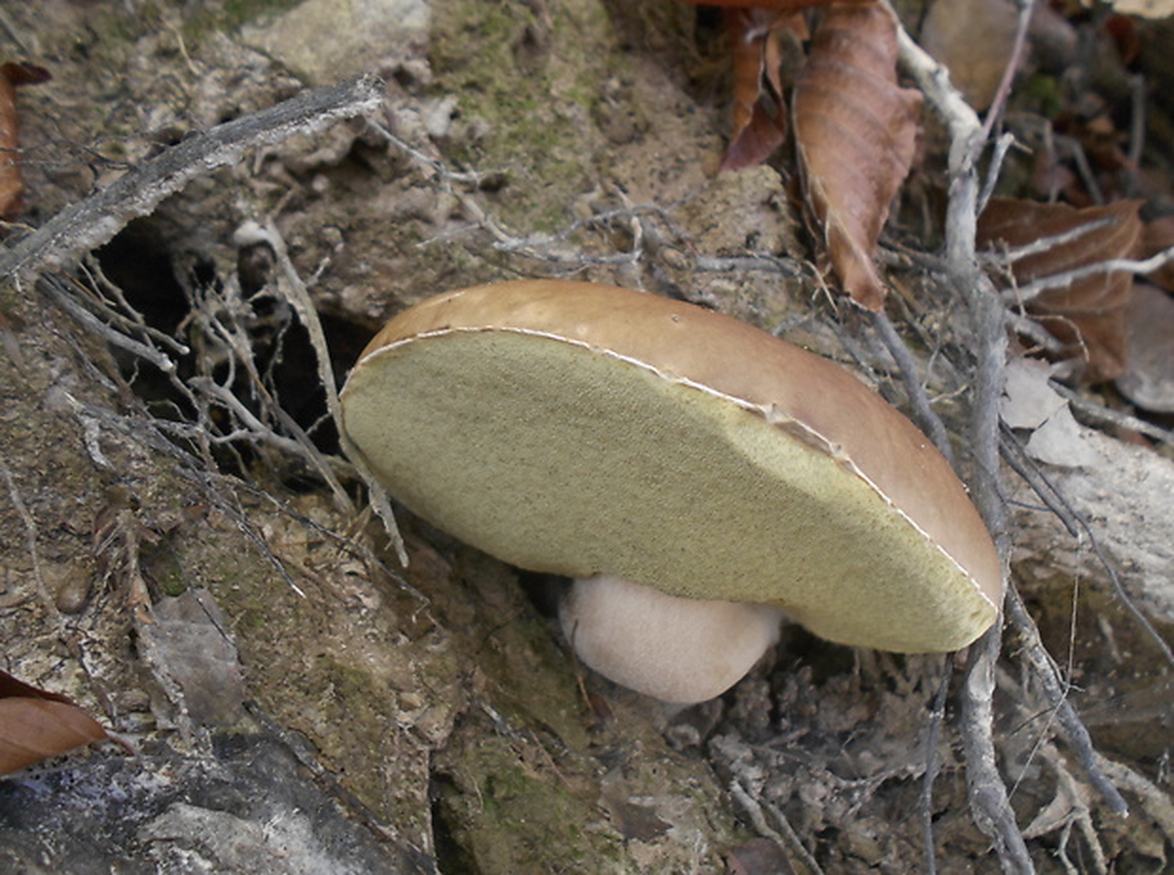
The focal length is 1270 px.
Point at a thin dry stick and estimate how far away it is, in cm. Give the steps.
Position in the image: (328, 375)
Endpoints: (267, 224), (404, 565)
Span in the image = √((404 - 267)² + (565 - 224)²) = 367 px
Actual span ≈ 8.2 cm
Distance from the camera = focal length · actual span / span in the image = 1270 · 8.2 / 367 = 28.4 cm
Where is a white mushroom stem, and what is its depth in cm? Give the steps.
Position in the image: (665, 639)
Endpoints: (561, 620), (764, 652)
Span in the image = √((764 - 561)² + (652 - 620)²) = 206 px
Actual span ≈ 4.6 cm
Distance from the camera = focal length · actual span / span in the image = 1270 · 4.6 / 206 = 28.4 cm
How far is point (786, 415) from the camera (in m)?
0.209
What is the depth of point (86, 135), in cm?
28.6
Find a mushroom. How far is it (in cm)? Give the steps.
Position in the image: (673, 480)
Endpoints: (360, 366), (996, 599)
Span in the image = √((996 - 360)² + (599 - 366)²) = 677 px
Actual span ≈ 12.3 cm
Distance from the camera = focal length · actual span / span in the image = 1270 · 12.3 / 677 = 23.1 cm
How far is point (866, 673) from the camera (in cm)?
31.2
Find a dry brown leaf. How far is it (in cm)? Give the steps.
Position in the image: (1084, 296)
Endpoints: (1031, 201), (1123, 368)
Span in the image = √((1123 - 1031)² + (368 - 201)²) = 191 px
Actual span ≈ 5.3 cm
Distance from the camera = focal length · actual span / span in the image = 1270 · 5.3 / 191 = 35.2 cm
